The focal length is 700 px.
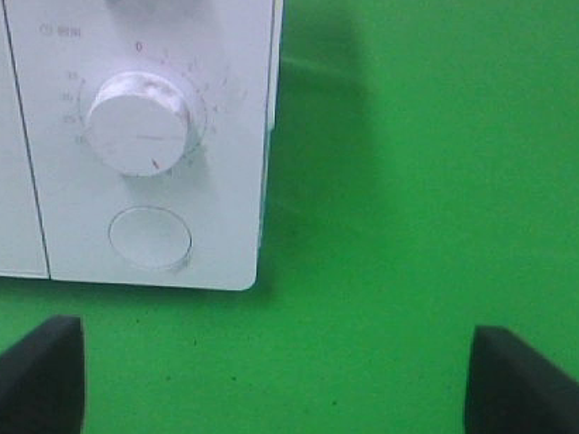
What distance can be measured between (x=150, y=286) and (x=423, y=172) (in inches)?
7.51

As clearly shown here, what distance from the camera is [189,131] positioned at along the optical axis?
26.1 centimetres

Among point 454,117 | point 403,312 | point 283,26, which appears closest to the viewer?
point 403,312

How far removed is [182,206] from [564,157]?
0.288 meters

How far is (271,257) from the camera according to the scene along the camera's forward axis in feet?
1.212

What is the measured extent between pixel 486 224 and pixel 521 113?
0.472 feet

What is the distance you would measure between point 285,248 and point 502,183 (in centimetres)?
15.3

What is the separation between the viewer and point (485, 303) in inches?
13.99

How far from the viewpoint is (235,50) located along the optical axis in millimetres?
252

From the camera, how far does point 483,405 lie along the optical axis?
11.8 centimetres

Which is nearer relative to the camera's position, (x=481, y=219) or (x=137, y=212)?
(x=137, y=212)

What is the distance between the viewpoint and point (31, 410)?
0.090 metres

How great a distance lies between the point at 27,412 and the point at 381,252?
0.991 feet

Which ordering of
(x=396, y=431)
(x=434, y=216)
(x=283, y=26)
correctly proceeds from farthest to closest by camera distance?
(x=283, y=26) > (x=434, y=216) > (x=396, y=431)

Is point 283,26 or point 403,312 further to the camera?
point 283,26

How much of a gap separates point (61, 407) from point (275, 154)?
0.351 m

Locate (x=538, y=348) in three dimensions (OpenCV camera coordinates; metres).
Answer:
(0.116, 0.061, 0.334)

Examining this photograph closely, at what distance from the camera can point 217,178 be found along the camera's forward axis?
0.287 m

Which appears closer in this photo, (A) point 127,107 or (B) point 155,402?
(A) point 127,107

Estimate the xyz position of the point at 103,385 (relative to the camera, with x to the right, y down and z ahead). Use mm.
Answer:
(-78, 71, 301)

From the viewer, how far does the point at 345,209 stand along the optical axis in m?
0.407

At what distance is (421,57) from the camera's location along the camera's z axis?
1.888ft

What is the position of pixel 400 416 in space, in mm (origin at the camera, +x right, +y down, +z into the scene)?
(46, 83, 298)
